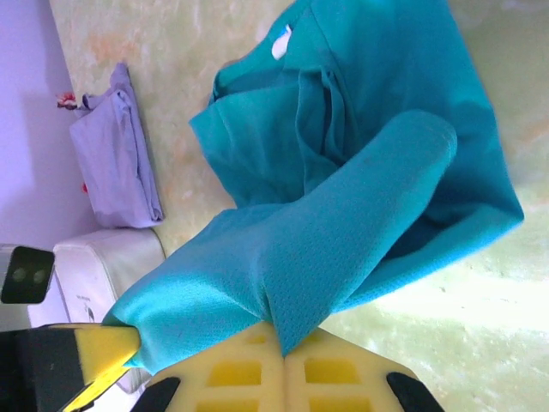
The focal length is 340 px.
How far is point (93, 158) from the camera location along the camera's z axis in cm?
53.8

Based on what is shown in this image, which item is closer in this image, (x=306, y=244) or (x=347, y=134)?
(x=306, y=244)

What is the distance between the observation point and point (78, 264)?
1.657 feet

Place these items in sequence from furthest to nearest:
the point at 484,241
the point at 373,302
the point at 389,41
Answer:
the point at 373,302 → the point at 389,41 → the point at 484,241

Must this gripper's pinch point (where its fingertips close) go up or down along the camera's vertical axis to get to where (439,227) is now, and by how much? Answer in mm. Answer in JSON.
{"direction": "up", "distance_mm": 24}

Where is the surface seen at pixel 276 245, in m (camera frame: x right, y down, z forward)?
(0.000, 0.012, 0.101)

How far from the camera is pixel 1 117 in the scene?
591 millimetres

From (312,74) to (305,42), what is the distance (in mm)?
26

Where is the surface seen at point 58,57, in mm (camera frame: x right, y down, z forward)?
(-435, -296, 659)

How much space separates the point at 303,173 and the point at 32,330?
0.219 m

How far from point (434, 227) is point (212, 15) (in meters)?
0.285

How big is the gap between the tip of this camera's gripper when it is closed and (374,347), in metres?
0.224

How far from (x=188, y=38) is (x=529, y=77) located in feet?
1.032

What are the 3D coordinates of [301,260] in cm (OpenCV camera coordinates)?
(0.7, 1.5, 9.5)

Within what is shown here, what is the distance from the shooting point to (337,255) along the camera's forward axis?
9.7 cm

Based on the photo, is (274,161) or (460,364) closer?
(460,364)

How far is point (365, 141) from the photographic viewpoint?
23.7cm

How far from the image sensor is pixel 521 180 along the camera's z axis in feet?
0.622

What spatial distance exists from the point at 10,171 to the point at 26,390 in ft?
1.753

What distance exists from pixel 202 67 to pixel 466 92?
0.857 feet

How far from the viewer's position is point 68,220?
25.73 inches

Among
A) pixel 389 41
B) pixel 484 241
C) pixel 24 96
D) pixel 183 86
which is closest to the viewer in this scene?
pixel 484 241

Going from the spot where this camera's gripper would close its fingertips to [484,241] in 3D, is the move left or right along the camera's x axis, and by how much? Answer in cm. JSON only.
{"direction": "right", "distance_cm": 11.4}

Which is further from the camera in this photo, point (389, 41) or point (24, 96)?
point (24, 96)

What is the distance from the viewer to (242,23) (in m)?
0.303

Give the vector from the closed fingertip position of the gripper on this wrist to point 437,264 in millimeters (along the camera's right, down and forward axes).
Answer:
(86, -4, 90)

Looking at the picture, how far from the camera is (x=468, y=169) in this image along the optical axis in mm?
188
